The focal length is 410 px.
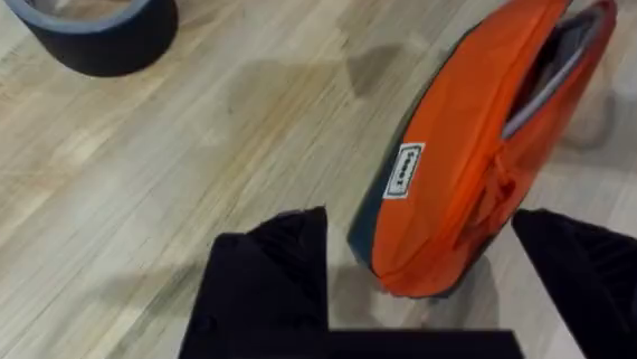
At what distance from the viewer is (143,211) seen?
26.2 cm

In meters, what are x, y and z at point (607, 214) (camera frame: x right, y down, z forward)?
(0.216, 0.026, 0.298)

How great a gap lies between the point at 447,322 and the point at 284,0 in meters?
0.263

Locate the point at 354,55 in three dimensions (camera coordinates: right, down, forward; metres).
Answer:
(0.028, -0.094, 0.312)

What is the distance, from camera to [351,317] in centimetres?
25.8

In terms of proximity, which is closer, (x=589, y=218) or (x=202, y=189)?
(x=202, y=189)

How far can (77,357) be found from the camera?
23.6 cm

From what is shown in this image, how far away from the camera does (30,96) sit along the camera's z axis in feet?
0.900

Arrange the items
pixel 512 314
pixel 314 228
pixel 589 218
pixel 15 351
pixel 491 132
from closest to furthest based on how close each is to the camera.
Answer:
pixel 314 228 → pixel 491 132 → pixel 15 351 → pixel 512 314 → pixel 589 218

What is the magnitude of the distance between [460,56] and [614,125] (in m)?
0.174

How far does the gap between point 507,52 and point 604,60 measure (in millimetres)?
192

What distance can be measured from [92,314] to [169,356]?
5.2 centimetres

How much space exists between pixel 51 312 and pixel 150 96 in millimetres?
147

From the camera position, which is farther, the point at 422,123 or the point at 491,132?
the point at 422,123

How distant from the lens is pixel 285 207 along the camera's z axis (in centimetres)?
27.2

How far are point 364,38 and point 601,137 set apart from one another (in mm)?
203

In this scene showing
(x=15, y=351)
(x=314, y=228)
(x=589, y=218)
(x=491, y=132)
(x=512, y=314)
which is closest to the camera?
(x=314, y=228)

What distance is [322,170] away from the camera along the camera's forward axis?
283mm

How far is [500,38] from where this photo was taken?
22.6 centimetres

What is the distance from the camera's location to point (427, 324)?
262mm

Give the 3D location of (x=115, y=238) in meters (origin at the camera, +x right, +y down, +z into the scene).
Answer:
(-0.126, 0.037, 0.256)

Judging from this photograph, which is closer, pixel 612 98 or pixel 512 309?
pixel 512 309

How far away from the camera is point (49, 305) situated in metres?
0.242
